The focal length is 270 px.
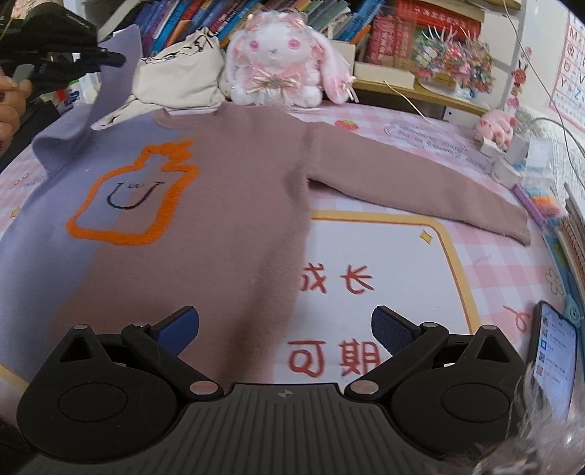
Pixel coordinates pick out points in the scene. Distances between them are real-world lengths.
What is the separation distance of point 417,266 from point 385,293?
45 mm

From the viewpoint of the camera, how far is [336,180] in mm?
272

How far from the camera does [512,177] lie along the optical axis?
29.0 centimetres

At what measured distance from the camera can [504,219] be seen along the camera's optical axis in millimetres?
253

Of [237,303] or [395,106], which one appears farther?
[395,106]

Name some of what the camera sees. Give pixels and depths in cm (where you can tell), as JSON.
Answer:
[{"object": "plush rabbit", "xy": [280, 61], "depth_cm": 35.7}, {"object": "phone", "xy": [553, 357]}, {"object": "cream bag", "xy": [178, 73], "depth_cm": 42.1}, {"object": "sweater", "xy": [227, 204], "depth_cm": 24.8}, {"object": "desk", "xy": [402, 255], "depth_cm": 22.2}]

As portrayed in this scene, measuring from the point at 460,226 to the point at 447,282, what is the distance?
8.4 cm

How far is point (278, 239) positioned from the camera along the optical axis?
218 mm

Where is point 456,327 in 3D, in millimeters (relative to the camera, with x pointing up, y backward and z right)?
(-66, -176, 136)

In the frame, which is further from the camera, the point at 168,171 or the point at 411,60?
the point at 411,60

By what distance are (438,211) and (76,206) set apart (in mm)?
408

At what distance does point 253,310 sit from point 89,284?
0.478 ft

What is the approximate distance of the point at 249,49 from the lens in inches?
13.91

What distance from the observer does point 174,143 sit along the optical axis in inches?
13.13

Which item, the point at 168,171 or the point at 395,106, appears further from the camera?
the point at 395,106

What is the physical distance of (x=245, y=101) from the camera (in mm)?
421

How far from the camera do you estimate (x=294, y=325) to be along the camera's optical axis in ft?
0.598

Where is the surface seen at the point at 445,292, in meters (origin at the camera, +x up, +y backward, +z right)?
(-0.041, -0.197, 0.136)
